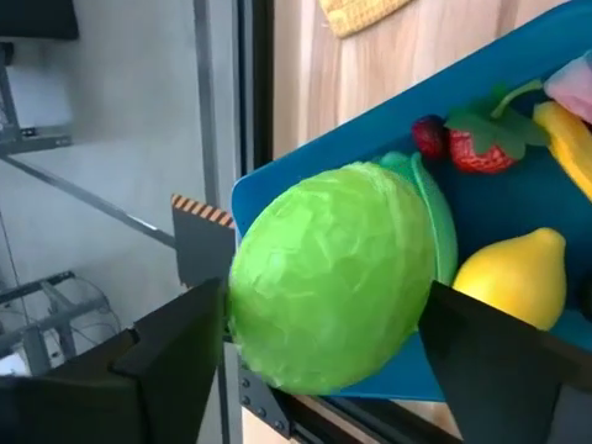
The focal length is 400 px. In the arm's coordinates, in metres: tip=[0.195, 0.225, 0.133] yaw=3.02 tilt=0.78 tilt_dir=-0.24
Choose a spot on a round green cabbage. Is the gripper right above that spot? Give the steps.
Round green cabbage: pixel (332, 294)
Going straight down, the gripper lands at: (321, 296)
Gap right in the picture: about 0.018 m
Gap up in the picture: about 0.012 m
Picture right, in the arm's axes = (cos(yaw), sin(yaw)) = (cos(3.02), sin(3.02)) = (-0.993, 0.121)
Picture up, in the arm's axes = (-sin(yaw), cos(yaw)) = (-0.121, -0.993)
Move = gap right * picture right + gap up * picture up = 0.018 * (-0.993, 0.121) + 0.012 * (-0.121, -0.993) = (-0.019, -0.010) m
Target = tip + move = (0.195, 0.225) + (-0.019, -0.010) = (0.176, 0.215) m
Distance to move = sqrt((-0.019)^2 + (-0.010)^2) = 0.021 m
Lined up (within 0.02 m)? 0.021 >= 0.02, so no
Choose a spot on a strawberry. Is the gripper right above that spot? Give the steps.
Strawberry: pixel (479, 141)
Going straight down, the gripper lands at: (321, 296)
Gap right in the picture: about 0.003 m
Gap up in the picture: about 0.038 m
Picture right, in the arm's axes = (cos(yaw), sin(yaw)) = (cos(3.02), sin(3.02)) = (-0.993, 0.121)
Picture up, in the arm's axes = (-sin(yaw), cos(yaw)) = (-0.121, -0.993)
Move = gap right * picture right + gap up * picture up = 0.003 * (-0.993, 0.121) + 0.038 * (-0.121, -0.993) = (-0.008, -0.037) m
Target = tip + move = (0.195, 0.225) + (-0.008, -0.037) = (0.187, 0.188) m
Distance to move = sqrt((-0.008)^2 + (-0.037)^2) = 0.038 m
Lined up (within 0.02 m)? 0.038 >= 0.02, so no
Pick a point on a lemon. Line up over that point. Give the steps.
Lemon: pixel (513, 283)
Going straight down, the gripper lands at: (321, 296)
Gap right in the picture: about 0.026 m
Gap up in the picture: about -0.016 m (measured in the arm's xy plane; from this camera angle, the point appears above the landing spot)
Picture right, in the arm's axes = (cos(yaw), sin(yaw)) = (cos(3.02), sin(3.02)) = (-0.993, 0.121)
Picture up, in the arm's axes = (-sin(yaw), cos(yaw)) = (-0.121, -0.993)
Move = gap right * picture right + gap up * picture up = 0.026 * (-0.993, 0.121) + (-0.016) * (-0.121, -0.993) = (-0.024, 0.019) m
Target = tip + move = (0.195, 0.225) + (-0.024, 0.019) = (0.171, 0.244) m
Distance to move = sqrt((-0.024)^2 + 0.019^2) = 0.031 m
Lined up before moving (within 0.02 m)? 0.031 >= 0.02, so no
